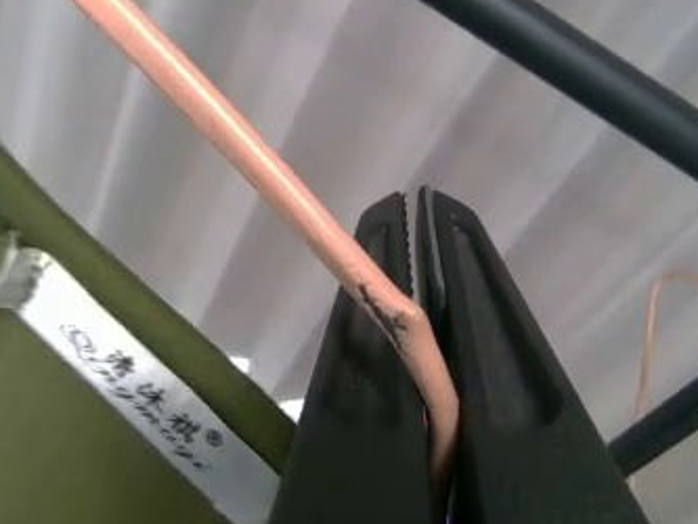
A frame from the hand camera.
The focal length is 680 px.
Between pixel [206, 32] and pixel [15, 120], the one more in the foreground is pixel [206, 32].
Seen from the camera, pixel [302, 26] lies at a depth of 37.1 in.
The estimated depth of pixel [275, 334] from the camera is 53.1 in.
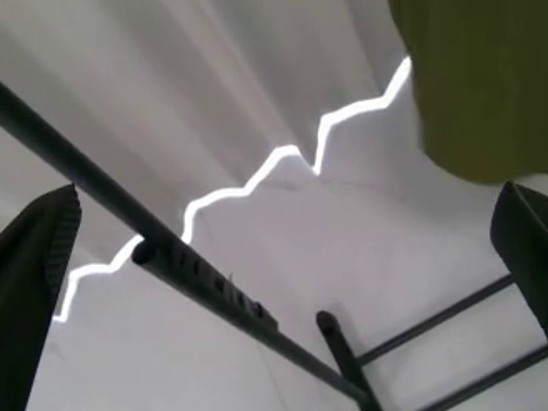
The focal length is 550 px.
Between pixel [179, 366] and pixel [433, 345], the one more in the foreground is pixel [433, 345].
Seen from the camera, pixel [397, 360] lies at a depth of 41.6 in.
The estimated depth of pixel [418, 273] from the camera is 44.1 in.
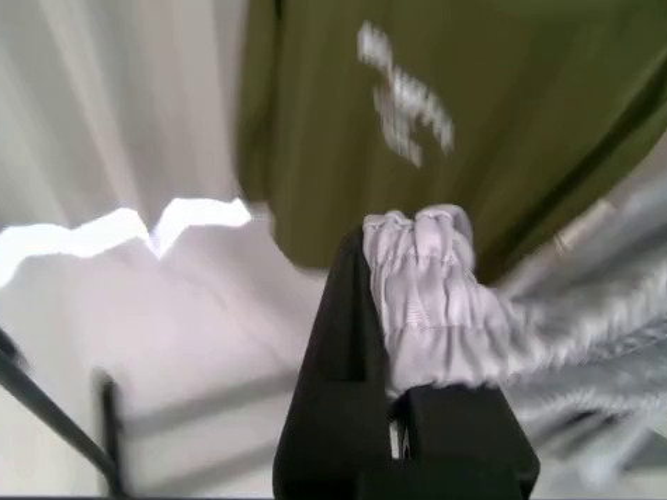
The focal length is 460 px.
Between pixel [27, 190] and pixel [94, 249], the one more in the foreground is pixel [27, 190].
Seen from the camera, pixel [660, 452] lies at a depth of 31.1 in.
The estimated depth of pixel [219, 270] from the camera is 48.3 in.
